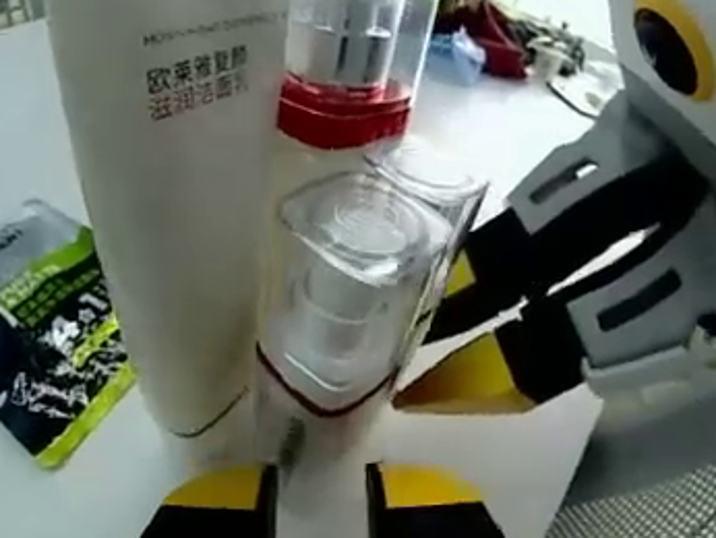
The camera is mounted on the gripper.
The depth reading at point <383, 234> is 3.1 inches.
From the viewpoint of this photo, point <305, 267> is 3.1 inches away.
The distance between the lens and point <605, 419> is 8.2 inches.
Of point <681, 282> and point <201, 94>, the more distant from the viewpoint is point <681, 282>.
